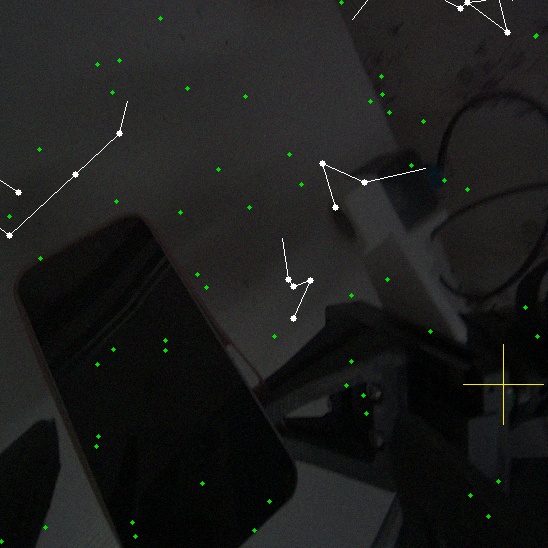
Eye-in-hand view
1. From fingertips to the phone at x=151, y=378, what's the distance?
72 mm
